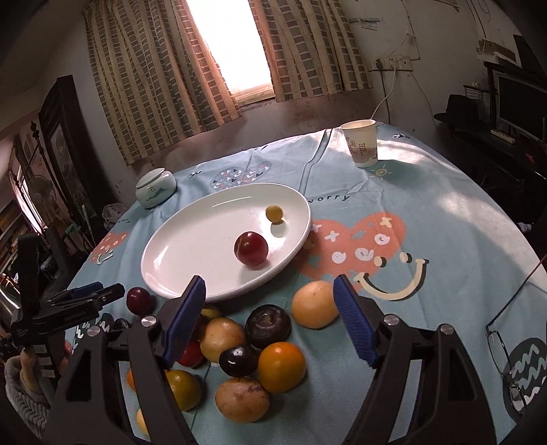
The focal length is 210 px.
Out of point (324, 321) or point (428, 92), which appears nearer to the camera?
point (324, 321)

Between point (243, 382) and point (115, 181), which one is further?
point (115, 181)

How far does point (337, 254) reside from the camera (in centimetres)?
23.1

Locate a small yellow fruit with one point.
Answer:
[275, 214]

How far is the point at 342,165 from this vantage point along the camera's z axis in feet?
1.304

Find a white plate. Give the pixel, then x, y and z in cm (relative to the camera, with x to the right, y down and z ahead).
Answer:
[198, 246], at (-11.5, 3.6, 31.8)

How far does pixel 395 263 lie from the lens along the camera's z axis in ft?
0.624

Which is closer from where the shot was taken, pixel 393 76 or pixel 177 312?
pixel 177 312

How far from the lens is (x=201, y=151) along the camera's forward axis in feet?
3.829

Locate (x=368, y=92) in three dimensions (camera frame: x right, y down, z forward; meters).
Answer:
(0.500, -0.674, 0.846)

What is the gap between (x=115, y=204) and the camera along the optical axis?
1065mm

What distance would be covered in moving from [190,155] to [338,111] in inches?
35.36

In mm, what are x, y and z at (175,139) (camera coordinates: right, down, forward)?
(-525, -461, 1004)

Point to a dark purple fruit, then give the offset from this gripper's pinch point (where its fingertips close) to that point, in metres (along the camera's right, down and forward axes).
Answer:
[269, 325], offset (-0.003, 0.051, 0.039)

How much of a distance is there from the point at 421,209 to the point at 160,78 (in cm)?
122.1

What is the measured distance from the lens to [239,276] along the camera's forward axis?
0.796ft

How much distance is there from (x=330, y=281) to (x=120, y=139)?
1.495 meters

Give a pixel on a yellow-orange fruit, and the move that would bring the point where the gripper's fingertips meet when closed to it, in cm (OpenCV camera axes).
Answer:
[314,303], offset (3.6, 3.1, 3.8)

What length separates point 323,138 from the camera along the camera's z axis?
21.29 inches

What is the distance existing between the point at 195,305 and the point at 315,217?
23.1 centimetres

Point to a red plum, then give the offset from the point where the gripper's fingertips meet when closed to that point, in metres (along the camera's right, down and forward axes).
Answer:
(250,248), offset (-0.023, -0.010, 0.098)

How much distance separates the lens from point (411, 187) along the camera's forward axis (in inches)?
10.50
